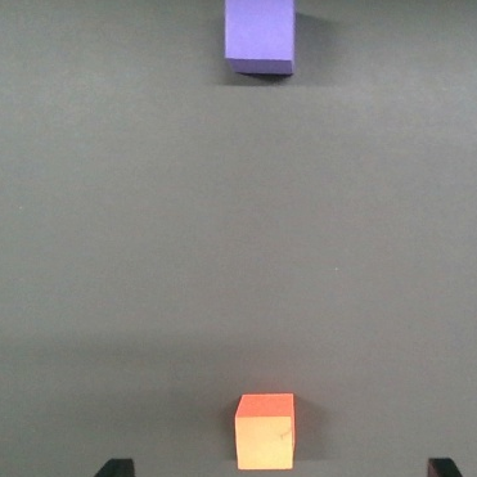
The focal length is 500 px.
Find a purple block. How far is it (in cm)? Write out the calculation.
Pixel: (260, 30)
Edges: (224, 32), (295, 32)
Apparent span = 295 - 224 = 71 px
Physical span: about 6.4 cm
Distance = focal length * physical span / apparent span = 500 * 6.4 / 71 = 45.1 cm
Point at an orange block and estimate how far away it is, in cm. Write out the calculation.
Pixel: (265, 431)
Edges: (264, 394), (264, 469)
Apparent span = 469 - 394 = 75 px
Physical span: about 8.3 cm
Distance = focal length * physical span / apparent span = 500 * 8.3 / 75 = 55.3 cm
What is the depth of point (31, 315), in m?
0.567
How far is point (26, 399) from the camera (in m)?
0.588
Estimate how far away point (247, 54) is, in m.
0.452
